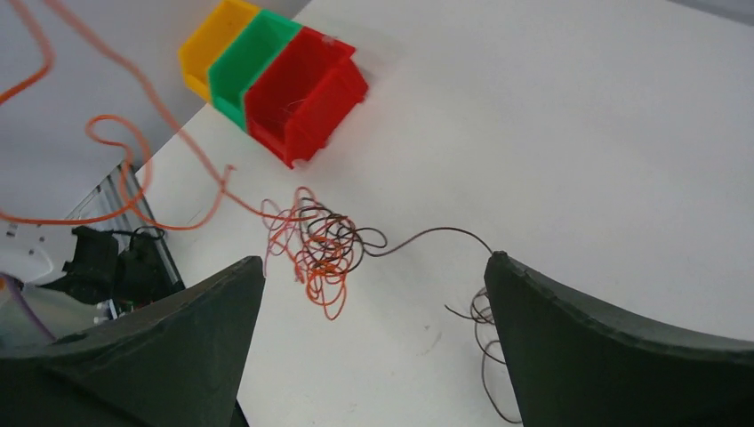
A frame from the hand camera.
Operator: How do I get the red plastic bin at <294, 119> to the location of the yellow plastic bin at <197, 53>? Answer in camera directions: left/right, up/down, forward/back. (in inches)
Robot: 8.8 inches left / 6.9 inches up / 8.1 inches forward.
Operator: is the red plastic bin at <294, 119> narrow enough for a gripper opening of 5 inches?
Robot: No.
